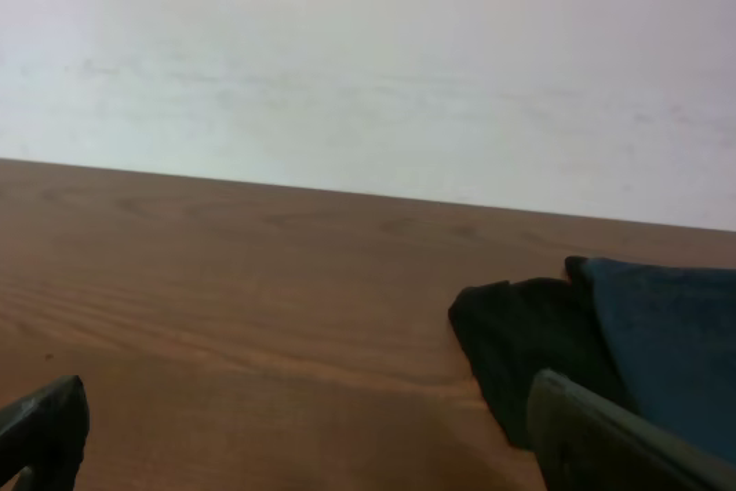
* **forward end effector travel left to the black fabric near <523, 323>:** 22.3 centimetres
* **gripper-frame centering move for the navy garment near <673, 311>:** Right 29.6 centimetres / down 12.4 centimetres
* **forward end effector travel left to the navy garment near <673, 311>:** 23.3 centimetres
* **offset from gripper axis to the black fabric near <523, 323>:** Right 17.1 centimetres / down 12.9 centimetres
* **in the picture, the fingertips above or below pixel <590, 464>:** Above
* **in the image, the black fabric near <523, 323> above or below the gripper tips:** Above
